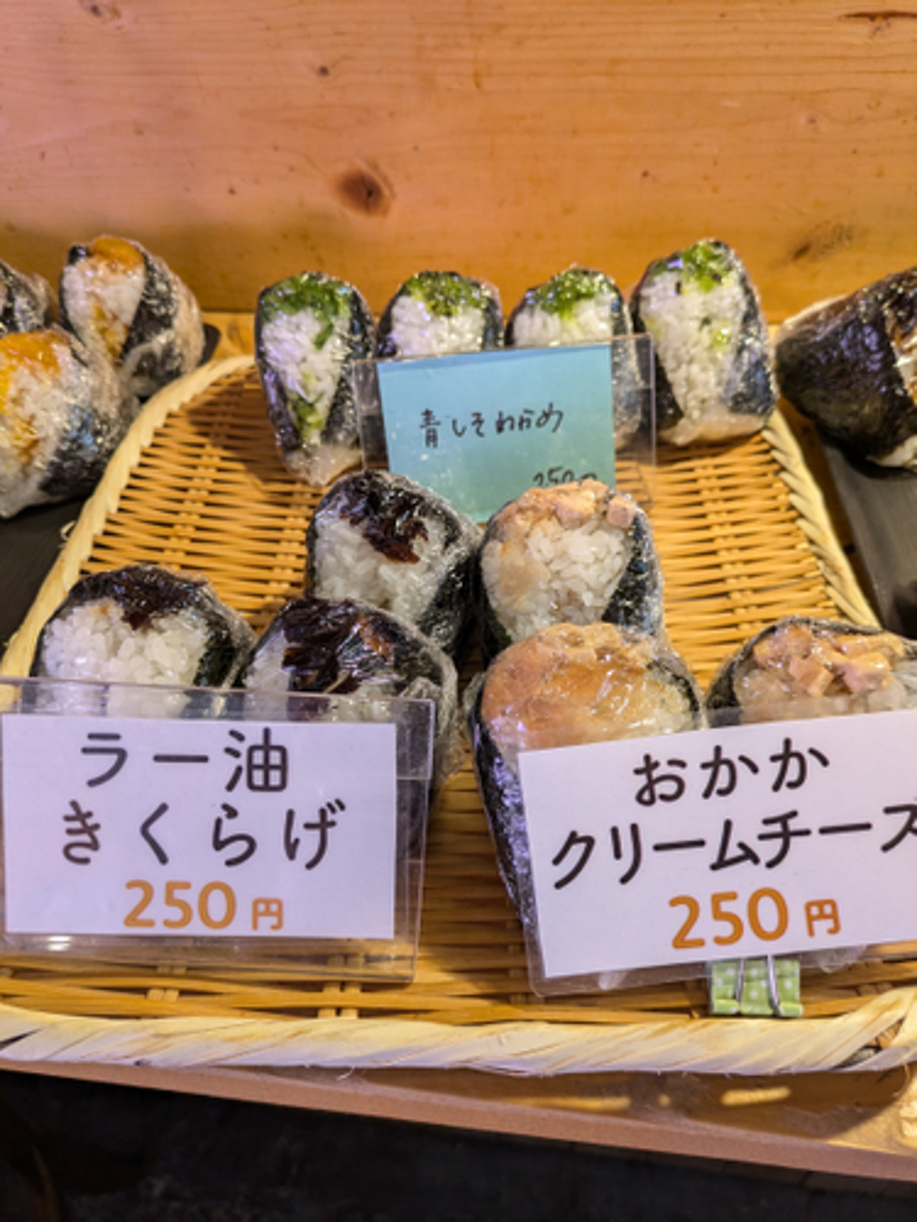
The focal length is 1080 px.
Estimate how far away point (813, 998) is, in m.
0.318
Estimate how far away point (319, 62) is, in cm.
49.7
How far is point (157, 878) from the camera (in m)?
0.321
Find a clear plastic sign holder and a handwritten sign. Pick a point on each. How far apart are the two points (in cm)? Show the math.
Clear plastic sign holder: at (514, 426), depth ~ 45.3 cm
Handwritten sign: at (500, 421), depth ~ 45.2 cm
Difference across the image ~ 0.6 cm
Depth difference = 45.3 - 45.2 = 0.1 cm
Total distance = sqrt(difference across the image**2 + depth difference**2) = sqrt(0.6**2 + 0.1**2) = 0.6 cm
